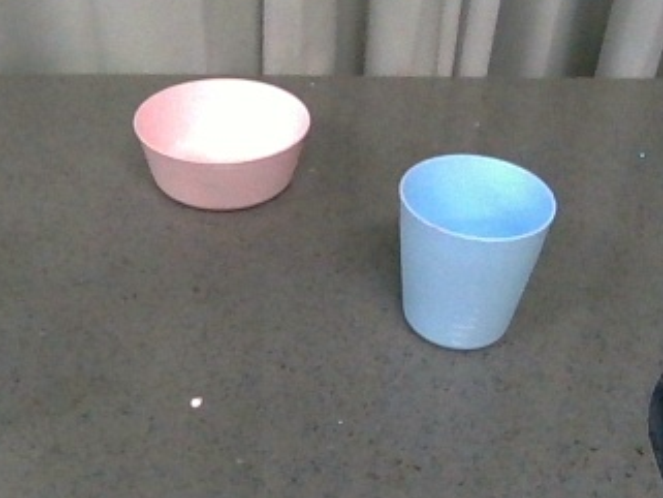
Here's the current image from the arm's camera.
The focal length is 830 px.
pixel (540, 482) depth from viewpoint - 0.387 m
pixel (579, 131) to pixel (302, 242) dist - 0.273 m
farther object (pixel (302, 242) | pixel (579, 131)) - Pixel (579, 131)
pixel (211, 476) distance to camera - 0.374 m
